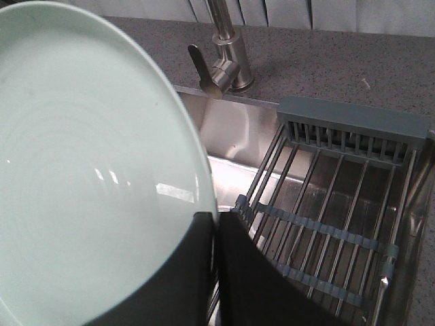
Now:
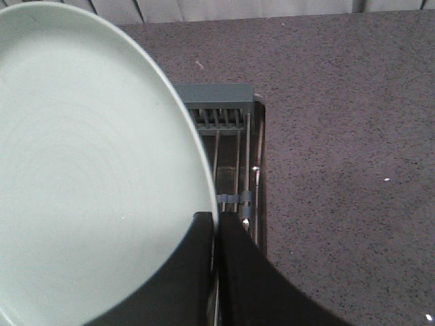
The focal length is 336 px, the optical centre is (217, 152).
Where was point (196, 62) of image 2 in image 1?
[363, 79]
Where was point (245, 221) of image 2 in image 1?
[384, 280]
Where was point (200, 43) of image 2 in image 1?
[371, 59]
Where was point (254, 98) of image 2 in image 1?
[428, 135]
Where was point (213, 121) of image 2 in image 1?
[365, 149]
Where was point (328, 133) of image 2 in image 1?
out of view
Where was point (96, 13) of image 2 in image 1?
[266, 14]
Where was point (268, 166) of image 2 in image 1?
[430, 224]
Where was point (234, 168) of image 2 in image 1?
[378, 206]
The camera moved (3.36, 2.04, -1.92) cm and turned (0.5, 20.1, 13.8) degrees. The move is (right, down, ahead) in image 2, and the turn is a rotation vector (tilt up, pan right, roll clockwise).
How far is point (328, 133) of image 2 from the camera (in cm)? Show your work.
Match in image 1: out of view, so can't triangulate
Estimated depth ≈ 44.0 cm
